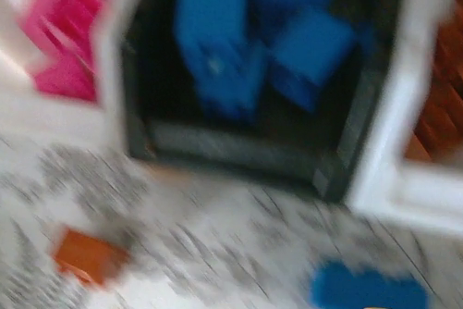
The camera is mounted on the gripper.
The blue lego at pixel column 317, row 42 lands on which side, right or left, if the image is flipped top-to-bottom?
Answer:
right
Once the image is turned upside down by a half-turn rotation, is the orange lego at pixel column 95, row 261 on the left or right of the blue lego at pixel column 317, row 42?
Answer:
right
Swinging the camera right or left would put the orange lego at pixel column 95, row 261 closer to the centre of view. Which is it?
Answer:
left
